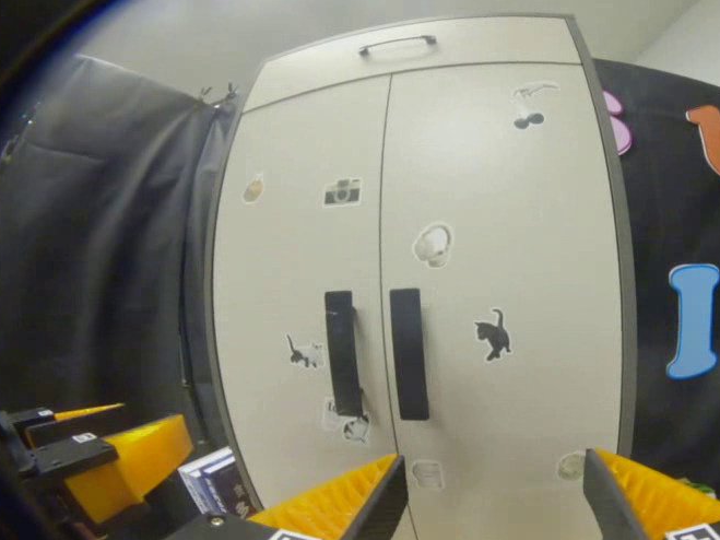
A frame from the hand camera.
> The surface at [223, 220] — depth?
Estimated at 44.3 centimeters.
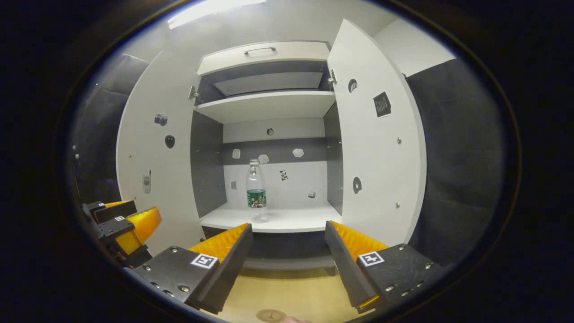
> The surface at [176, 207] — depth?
Estimated at 28.0 centimeters.
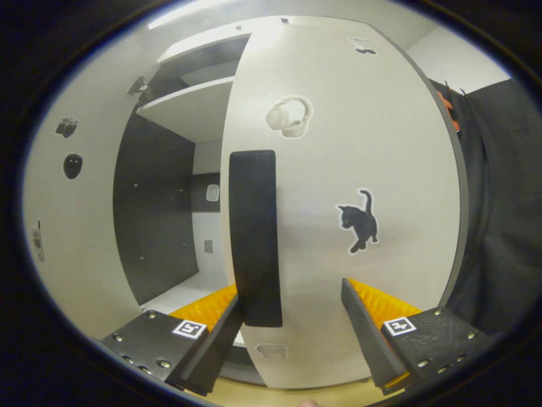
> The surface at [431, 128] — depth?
Estimated at 12.3 centimeters.
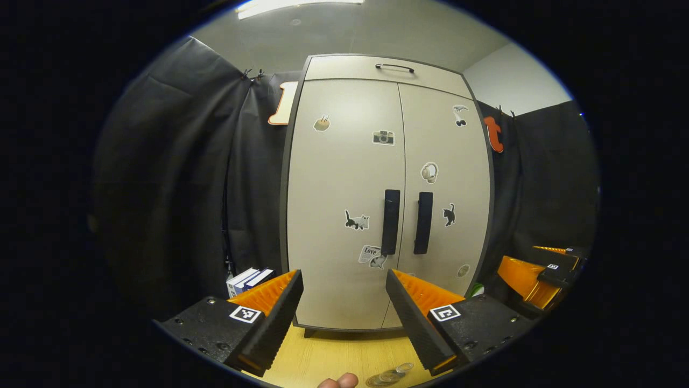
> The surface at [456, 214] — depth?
Estimated at 32.8 centimeters.
